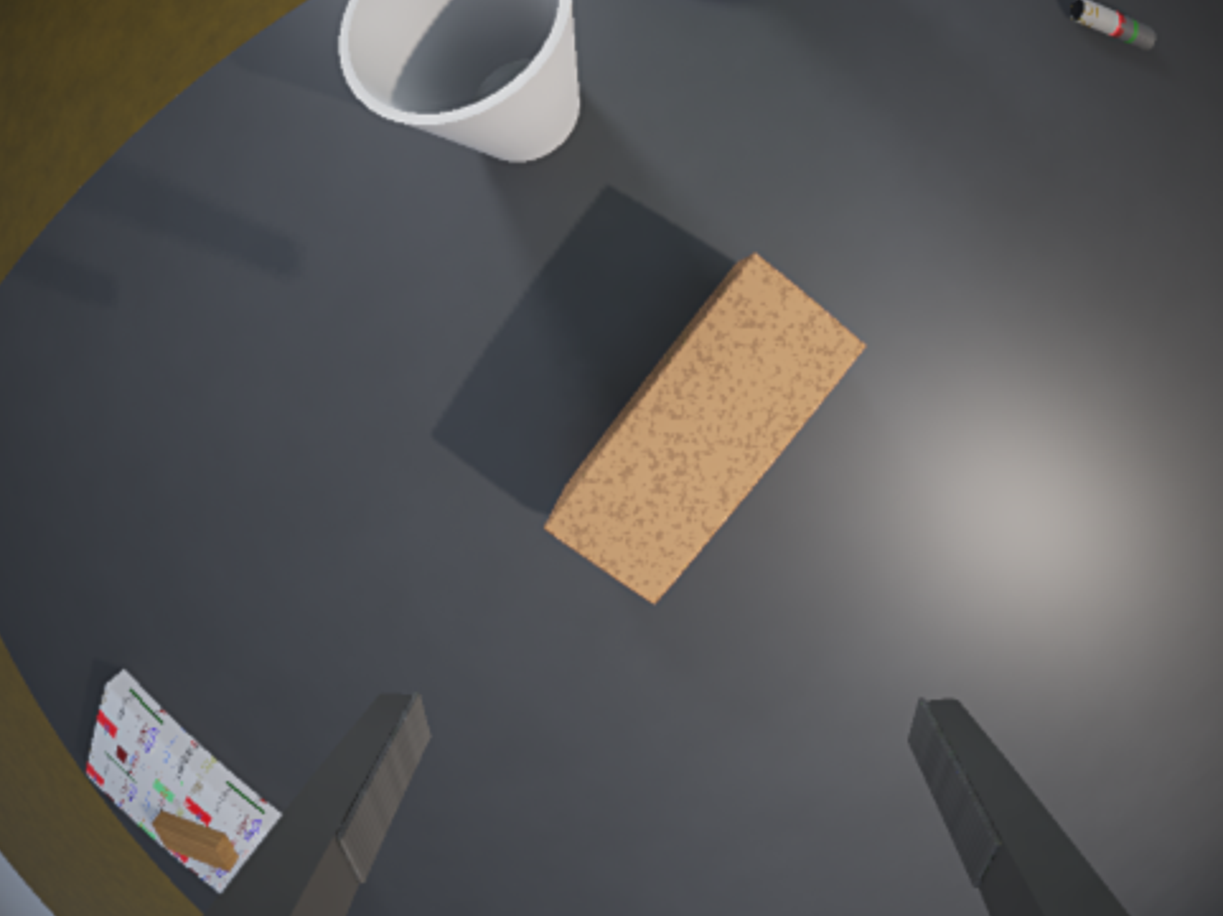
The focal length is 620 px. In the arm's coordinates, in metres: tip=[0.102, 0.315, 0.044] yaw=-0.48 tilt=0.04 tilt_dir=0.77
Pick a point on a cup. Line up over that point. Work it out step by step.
Cup: pixel (469, 36)
Going straight down, the gripper lands at: (666, 513)
Offset right in the picture ≈ -0.078 m
Offset up in the picture ≈ 0.178 m
Picture right, in the arm's axes = (cos(yaw), sin(yaw)) = (cos(-0.48), sin(-0.48)) = (0.887, -0.462)
Picture up, in the arm's axes = (-sin(yaw), cos(yaw)) = (0.462, 0.887)
Move = offset right · picture right + offset up · picture up = -0.078 · (0.887, -0.462) + 0.178 · (0.462, 0.887) = (0.013, 0.194) m
New position = tip + move = (0.102, 0.315) + (0.013, 0.194) = (0.115, 0.509) m
Length of the move = √(0.013² + 0.194²) = 0.194 m
Lined up before the move (within 0.02 m)? 0.194 ≥ 0.02, so no
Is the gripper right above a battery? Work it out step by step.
Battery: pixel (1112, 24)
Going straight down, the gripper lands at: (666, 513)
Offset right in the picture ≈ 0.219 m
Offset up in the picture ≈ 0.236 m
Picture right, in the arm's axes = (cos(yaw), sin(yaw)) = (cos(-0.48), sin(-0.48)) = (0.887, -0.462)
Picture up, in the arm's axes = (-sin(yaw), cos(yaw)) = (0.462, 0.887)
Move = offset right · picture right + offset up · picture up = 0.219 · (0.887, -0.462) + 0.236 · (0.462, 0.887) = (0.303, 0.108) m
New position = tip + move = (0.102, 0.315) + (0.303, 0.108) = (0.405, 0.423) m
Length of the move = √(0.303² + 0.108²) = 0.322 m
Lined up (within 0.02 m)? 0.322 ≥ 0.02, so no
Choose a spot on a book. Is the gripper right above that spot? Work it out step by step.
Book: pixel (171, 777)
Going straight down, the gripper lands at: (666, 513)
Offset right in the picture ≈ -0.351 m
Offset up in the picture ≈ -0.224 m
Picture right, in the arm's axes = (cos(yaw), sin(yaw)) = (cos(-0.48), sin(-0.48)) = (0.887, -0.462)
Picture up, in the arm's axes = (-sin(yaw), cos(yaw)) = (0.462, 0.887)
Move = offset right · picture right + offset up · picture up = -0.351 · (0.887, -0.462) + (-0.224) · (0.462, 0.887) = (-0.415, -0.037) m
New position = tip + move = (0.102, 0.315) + (-0.415, -0.037) = (-0.313, 0.278) m
Length of the move = √((-0.415)² + (-0.037)²) = 0.417 m
Lined up (within 0.02 m)? 0.417 ≥ 0.02, so no
